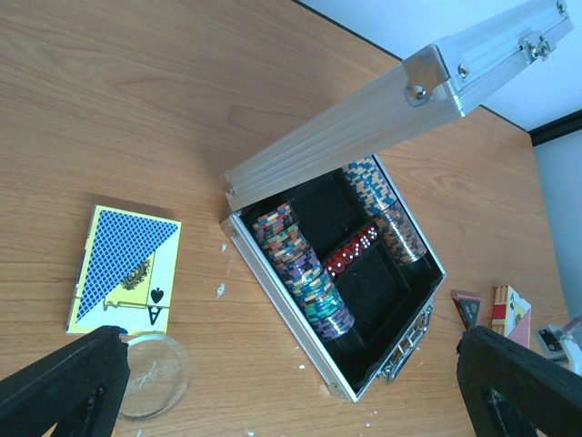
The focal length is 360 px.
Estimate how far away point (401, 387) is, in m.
0.398
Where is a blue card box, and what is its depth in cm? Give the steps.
Position in the image: (123, 269)
Edges: (80, 268), (172, 286)
Size in pixels = sqrt((172 - 80)**2 + (286 - 268)**2) = 94 px
Physical size ~ 6.5 cm
Depth = focal length * physical size / size in pixels = 360 * 6.5 / 94 = 24.9 cm
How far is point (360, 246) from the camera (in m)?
0.393
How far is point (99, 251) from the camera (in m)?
0.255
